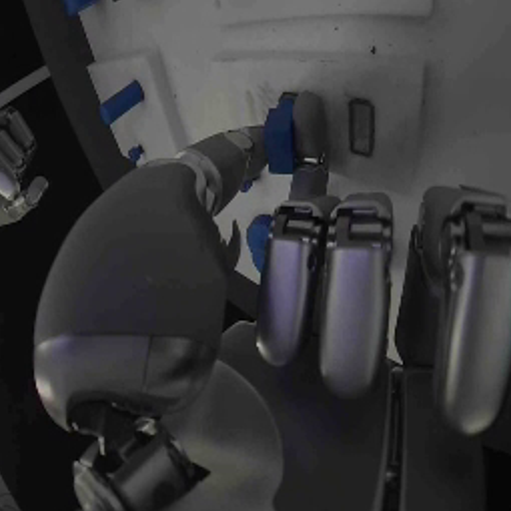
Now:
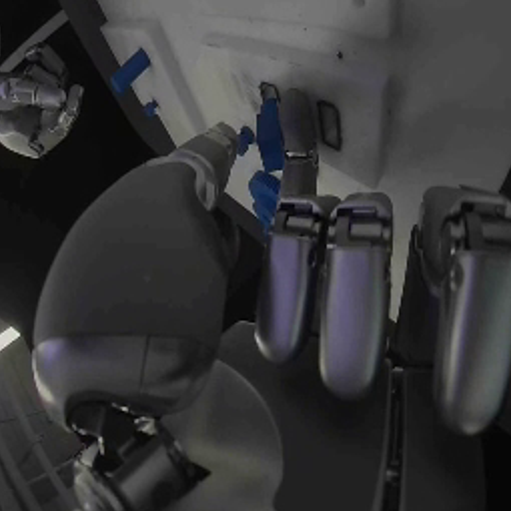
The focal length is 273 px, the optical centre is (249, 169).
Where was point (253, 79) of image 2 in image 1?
[273, 91]
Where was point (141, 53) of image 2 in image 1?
[134, 85]
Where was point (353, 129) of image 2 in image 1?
[389, 126]
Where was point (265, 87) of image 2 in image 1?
[285, 96]
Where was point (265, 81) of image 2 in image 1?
[287, 90]
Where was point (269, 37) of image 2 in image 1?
[294, 45]
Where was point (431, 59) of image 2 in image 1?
[465, 37]
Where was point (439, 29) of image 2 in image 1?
[471, 7]
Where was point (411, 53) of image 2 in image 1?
[446, 35]
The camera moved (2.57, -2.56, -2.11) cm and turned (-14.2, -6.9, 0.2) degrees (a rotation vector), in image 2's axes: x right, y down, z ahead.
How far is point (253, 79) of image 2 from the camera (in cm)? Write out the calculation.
In image 1: (273, 91)
Lens distortion: too large to triangulate
Depth ≈ 14.6 cm
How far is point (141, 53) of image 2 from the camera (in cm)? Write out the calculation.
In image 1: (134, 85)
Lens distortion: too large to triangulate
Depth ≈ 22.4 cm
